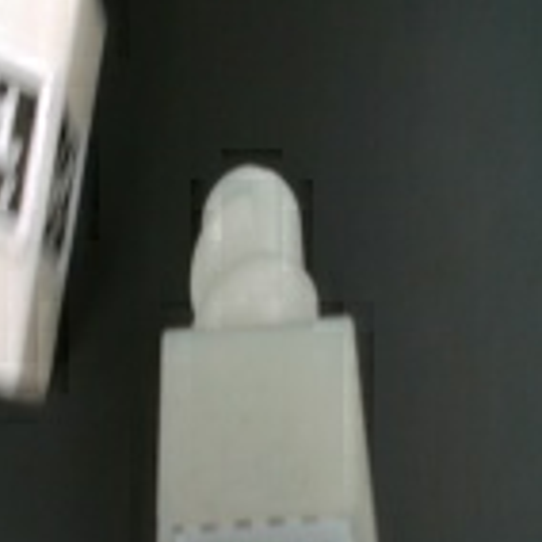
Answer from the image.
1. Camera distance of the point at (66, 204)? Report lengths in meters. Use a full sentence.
Measured from the camera, the point at (66, 204) is 0.159 m away.
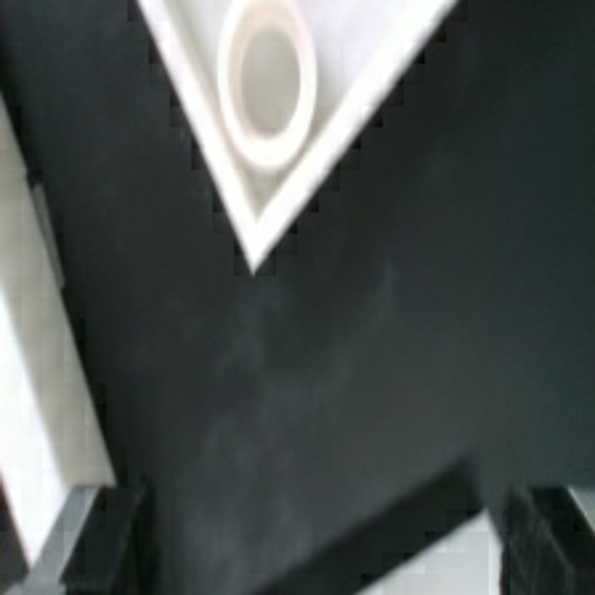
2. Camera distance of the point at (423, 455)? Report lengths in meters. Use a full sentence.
Measured from the camera, the point at (423, 455) is 0.186 m away.
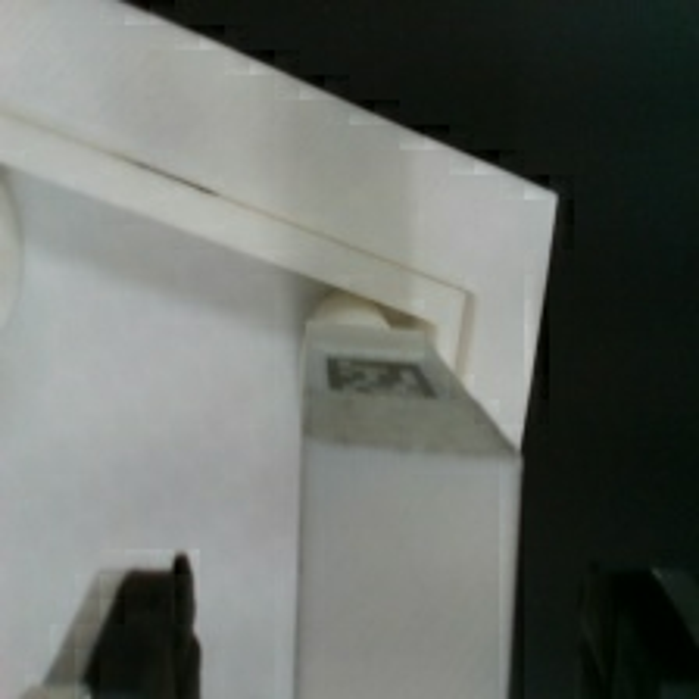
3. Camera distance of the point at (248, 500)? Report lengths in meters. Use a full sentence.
Measured from the camera, the point at (248, 500) is 0.162 m away.
